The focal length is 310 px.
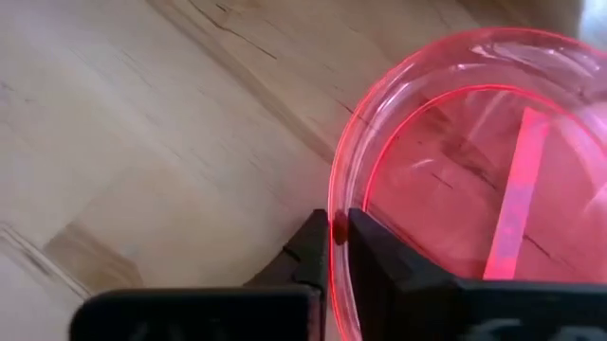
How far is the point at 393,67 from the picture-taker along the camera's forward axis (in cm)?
11.8

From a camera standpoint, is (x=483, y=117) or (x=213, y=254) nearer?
(x=213, y=254)

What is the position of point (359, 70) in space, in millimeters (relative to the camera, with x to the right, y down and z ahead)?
(19, -38, 115)

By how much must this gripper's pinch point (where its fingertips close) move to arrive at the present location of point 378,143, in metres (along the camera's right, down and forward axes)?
(0.015, -0.029, 0.005)

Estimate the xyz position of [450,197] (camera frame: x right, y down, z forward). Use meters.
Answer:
(0.054, 0.010, 0.117)

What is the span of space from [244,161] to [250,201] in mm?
13

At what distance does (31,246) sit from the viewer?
0.088 meters

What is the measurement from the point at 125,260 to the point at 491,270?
129mm

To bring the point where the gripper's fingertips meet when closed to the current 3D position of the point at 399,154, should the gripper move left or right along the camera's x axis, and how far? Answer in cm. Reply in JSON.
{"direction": "right", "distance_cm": 2.3}

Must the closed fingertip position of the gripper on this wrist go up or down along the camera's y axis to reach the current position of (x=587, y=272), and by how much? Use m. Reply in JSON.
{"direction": "down", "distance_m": 0.023}

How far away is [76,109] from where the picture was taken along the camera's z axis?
9.4 cm

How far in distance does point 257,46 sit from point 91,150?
0.063 metres

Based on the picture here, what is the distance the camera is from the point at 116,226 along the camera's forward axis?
0.093 meters

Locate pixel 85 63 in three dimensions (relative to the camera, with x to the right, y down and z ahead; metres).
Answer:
(-0.070, -0.034, 0.096)

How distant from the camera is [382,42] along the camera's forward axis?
0.118 meters

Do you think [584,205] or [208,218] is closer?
[208,218]

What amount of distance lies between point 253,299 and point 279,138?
0.249ft

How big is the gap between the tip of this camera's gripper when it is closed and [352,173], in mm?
19

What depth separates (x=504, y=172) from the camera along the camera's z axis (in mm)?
122

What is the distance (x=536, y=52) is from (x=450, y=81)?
4.3 centimetres

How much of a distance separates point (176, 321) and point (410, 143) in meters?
0.101

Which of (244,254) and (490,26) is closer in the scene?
(244,254)

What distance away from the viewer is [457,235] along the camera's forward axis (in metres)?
0.116

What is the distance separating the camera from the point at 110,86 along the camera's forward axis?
9.7 cm

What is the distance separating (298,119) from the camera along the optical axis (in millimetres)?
108
